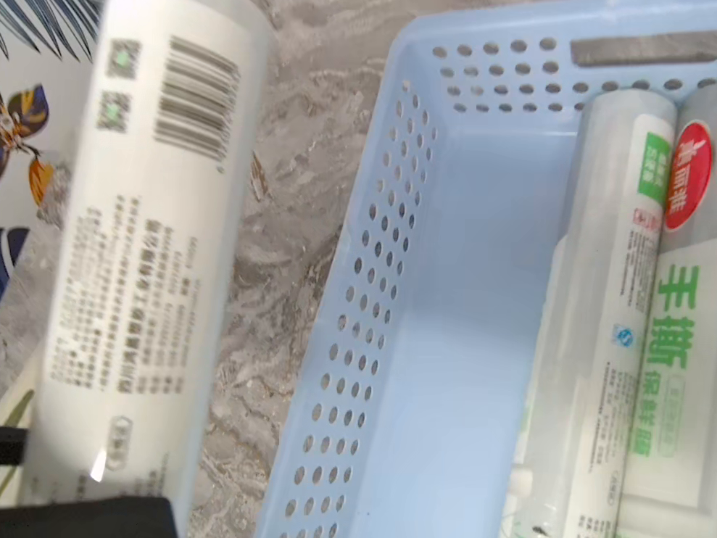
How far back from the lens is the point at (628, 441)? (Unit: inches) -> 8.0 inches
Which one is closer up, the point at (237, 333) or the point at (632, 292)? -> The point at (632, 292)
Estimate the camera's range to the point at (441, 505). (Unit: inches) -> 10.4 inches
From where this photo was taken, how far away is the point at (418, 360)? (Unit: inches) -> 11.8 inches
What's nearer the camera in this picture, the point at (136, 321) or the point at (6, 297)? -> The point at (136, 321)
